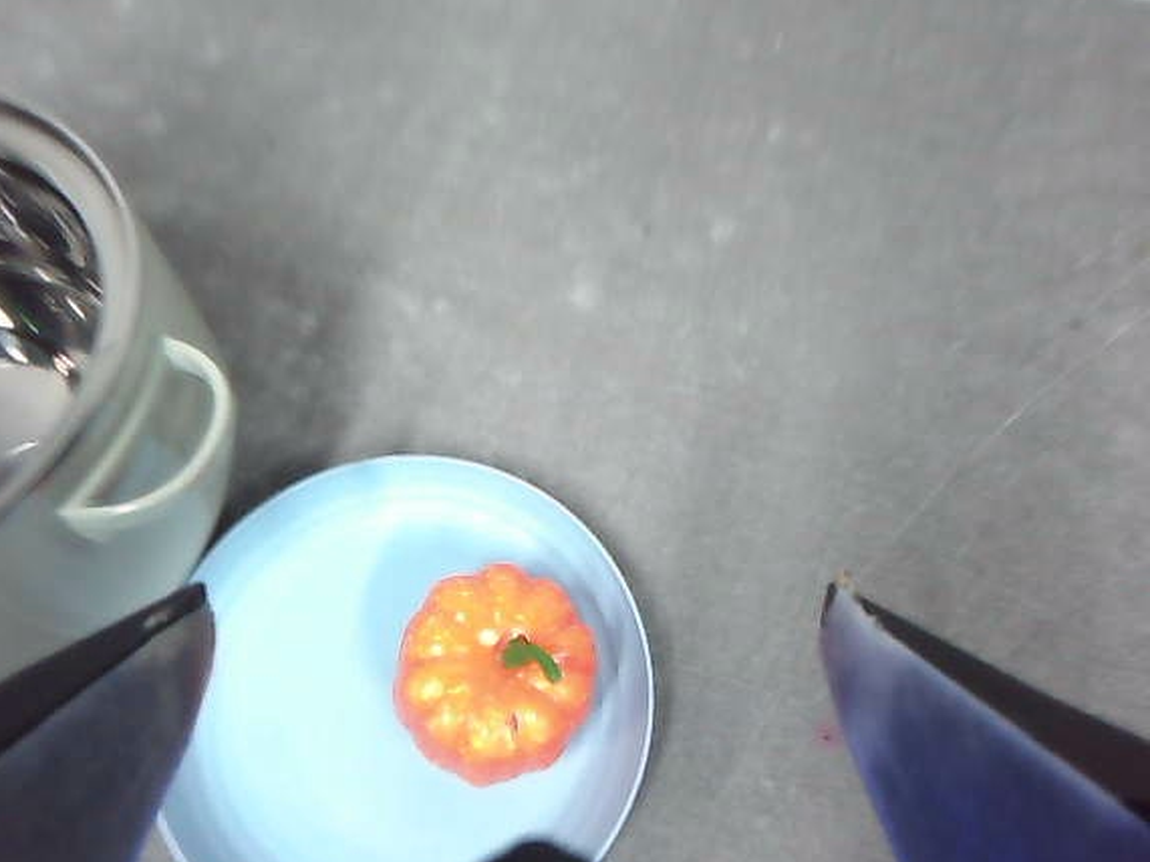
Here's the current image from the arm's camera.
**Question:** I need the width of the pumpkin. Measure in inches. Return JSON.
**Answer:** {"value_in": 2.9}

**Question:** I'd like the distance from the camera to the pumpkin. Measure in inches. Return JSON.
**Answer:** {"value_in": 13.1}

